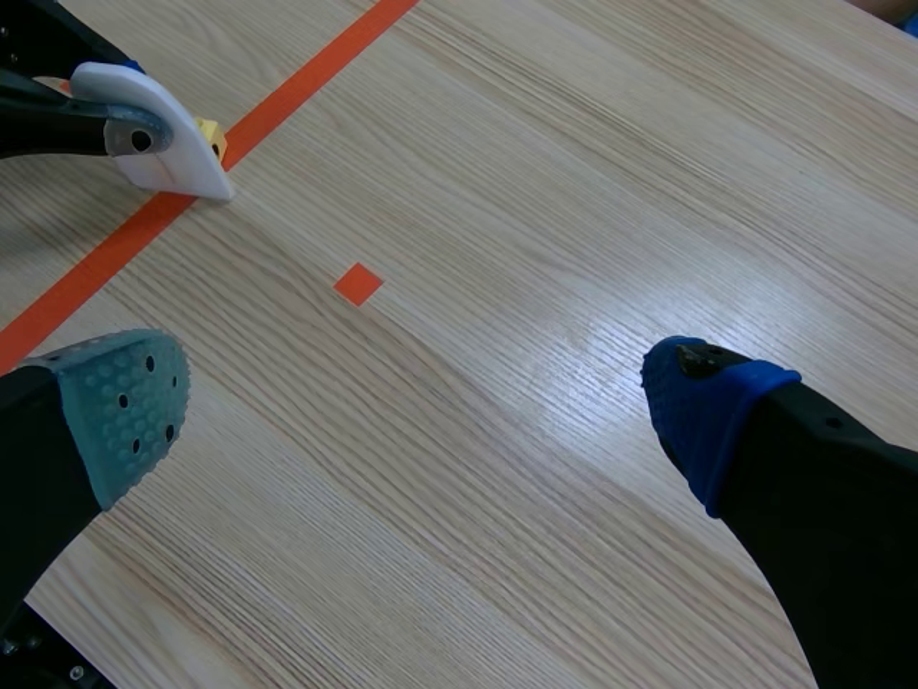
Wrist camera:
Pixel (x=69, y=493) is 192mm above the table.
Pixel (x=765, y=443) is 203mm above the table.
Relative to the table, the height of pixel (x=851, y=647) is 208mm.
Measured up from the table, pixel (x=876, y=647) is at 212mm.
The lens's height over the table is 283mm.
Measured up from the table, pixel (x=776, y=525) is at 200mm.
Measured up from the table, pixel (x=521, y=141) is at 0mm.
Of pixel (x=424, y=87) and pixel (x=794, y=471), pixel (x=794, y=471) is higher.
